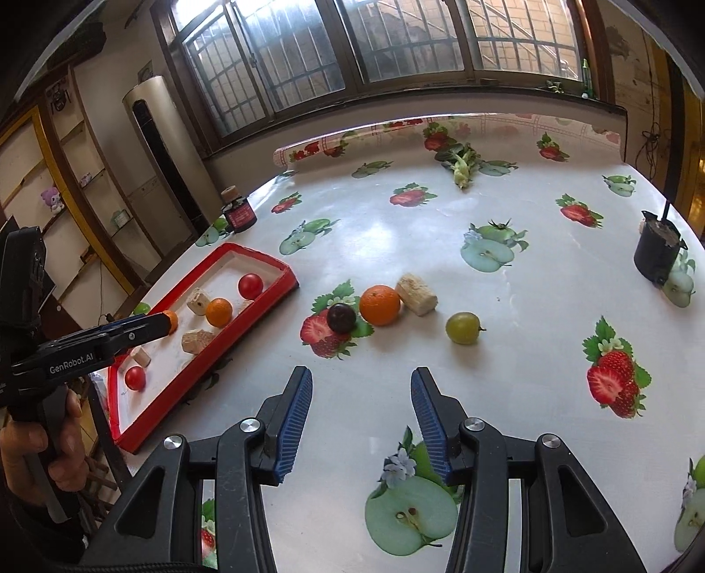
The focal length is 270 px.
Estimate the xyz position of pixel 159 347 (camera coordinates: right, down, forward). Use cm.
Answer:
(-29.3, 6.4, 31.3)

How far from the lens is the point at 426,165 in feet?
1.59

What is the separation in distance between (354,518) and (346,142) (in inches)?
25.69

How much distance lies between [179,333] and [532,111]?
1450mm

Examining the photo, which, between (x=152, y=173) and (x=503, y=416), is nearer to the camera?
(x=503, y=416)

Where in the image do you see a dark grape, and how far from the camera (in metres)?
[342,318], 0.240 metres

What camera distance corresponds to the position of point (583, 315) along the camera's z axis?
18.4 centimetres

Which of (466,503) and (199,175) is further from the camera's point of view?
(199,175)

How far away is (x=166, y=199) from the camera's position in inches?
66.23

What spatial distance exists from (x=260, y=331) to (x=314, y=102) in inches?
63.75

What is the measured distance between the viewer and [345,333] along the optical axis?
24.9 centimetres

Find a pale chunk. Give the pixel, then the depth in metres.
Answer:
(415, 293), 0.226 metres

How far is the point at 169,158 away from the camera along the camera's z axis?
1363mm

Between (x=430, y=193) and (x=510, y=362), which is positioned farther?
(x=430, y=193)

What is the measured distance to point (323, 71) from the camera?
46.98 inches

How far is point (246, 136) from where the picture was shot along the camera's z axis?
1.51 meters

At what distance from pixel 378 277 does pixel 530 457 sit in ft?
0.80

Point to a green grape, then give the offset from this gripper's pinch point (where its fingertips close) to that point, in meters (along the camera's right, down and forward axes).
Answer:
(461, 328), offset (0.077, -0.018, 0.069)

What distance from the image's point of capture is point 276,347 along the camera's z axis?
0.855 ft

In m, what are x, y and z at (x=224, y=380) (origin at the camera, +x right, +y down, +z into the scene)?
(-0.140, 0.079, 0.248)
